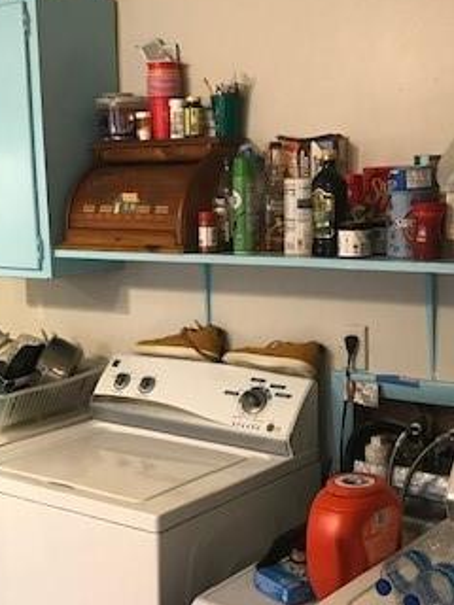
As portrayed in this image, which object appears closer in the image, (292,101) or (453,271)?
(453,271)

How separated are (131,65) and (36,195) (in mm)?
483

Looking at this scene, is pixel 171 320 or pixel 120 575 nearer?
pixel 120 575

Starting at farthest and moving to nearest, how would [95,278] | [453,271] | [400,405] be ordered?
[95,278]
[400,405]
[453,271]

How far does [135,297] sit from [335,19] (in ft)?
3.25

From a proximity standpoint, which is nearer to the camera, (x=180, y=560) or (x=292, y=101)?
(x=180, y=560)

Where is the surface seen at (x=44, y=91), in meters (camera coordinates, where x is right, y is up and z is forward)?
(-0.48, 0.56, 2.75)

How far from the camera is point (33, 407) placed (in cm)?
288

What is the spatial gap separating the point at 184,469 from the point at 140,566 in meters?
0.35

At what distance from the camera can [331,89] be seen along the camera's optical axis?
257cm

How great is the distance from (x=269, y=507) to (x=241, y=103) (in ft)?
3.43

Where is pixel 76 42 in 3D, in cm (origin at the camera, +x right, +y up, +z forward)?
(-41, 71, 285)

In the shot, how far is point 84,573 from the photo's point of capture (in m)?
2.22

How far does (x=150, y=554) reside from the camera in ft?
6.94

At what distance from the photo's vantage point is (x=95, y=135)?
2.92 m

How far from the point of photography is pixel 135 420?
2793mm

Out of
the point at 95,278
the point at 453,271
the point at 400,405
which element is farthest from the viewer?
the point at 95,278

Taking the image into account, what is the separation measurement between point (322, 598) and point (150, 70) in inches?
58.8

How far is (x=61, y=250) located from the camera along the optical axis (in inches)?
110

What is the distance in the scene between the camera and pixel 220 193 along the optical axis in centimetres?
268

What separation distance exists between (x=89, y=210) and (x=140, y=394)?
20.1 inches

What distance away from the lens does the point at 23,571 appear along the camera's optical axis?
2.35 m

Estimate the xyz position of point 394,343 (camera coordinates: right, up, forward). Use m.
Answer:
(0.41, -0.10, 2.54)
